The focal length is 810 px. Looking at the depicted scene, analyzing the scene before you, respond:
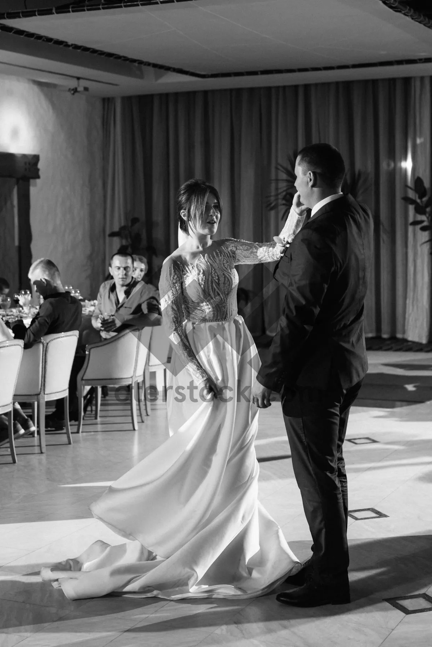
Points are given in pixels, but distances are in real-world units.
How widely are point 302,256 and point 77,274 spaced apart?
9.61m

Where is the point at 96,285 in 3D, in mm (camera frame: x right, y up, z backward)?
(-1844, 587, -12570)

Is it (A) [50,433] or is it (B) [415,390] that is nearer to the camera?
(A) [50,433]

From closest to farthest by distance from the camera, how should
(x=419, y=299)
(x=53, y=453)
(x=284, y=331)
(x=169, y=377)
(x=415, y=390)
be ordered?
1. (x=284, y=331)
2. (x=169, y=377)
3. (x=53, y=453)
4. (x=415, y=390)
5. (x=419, y=299)

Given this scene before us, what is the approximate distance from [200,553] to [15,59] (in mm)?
7526

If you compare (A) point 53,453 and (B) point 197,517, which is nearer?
(B) point 197,517

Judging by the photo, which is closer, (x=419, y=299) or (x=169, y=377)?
(x=169, y=377)

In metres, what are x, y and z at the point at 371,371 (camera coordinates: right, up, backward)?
(1.69, -0.52, -8.84)

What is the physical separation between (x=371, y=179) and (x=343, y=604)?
8.91 metres

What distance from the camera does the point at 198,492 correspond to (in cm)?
319

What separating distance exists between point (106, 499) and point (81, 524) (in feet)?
2.66

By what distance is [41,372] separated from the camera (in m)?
5.55

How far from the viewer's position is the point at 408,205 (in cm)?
1103

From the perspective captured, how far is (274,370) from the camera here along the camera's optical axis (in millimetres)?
2838

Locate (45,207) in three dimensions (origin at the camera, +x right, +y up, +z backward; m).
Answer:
(-2.37, 1.61, -11.34)

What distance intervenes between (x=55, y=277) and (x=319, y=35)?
402cm

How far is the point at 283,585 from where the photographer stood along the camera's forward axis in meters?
3.20

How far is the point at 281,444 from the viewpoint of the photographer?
5781mm

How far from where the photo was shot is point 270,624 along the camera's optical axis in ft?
9.34

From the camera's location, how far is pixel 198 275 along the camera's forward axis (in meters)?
3.22

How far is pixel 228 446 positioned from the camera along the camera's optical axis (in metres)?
3.17

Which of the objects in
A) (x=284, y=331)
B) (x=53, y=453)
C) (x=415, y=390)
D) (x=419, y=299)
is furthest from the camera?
(x=419, y=299)

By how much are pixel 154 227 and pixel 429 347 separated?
4.49m
